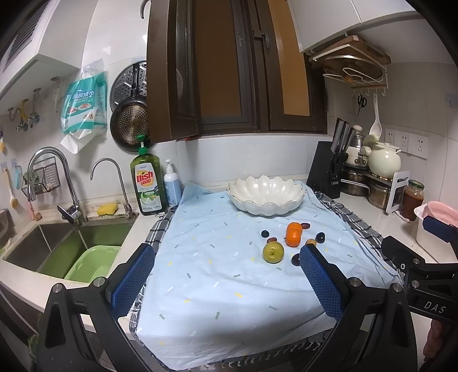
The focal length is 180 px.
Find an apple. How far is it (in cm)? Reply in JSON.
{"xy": [273, 252], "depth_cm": 34.9}
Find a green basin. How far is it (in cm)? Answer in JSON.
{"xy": [92, 262], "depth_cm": 56.6}
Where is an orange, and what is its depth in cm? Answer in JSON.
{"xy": [293, 235], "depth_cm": 39.3}
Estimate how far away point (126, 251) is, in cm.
41.5
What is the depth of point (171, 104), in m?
0.37
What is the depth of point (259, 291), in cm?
28.7
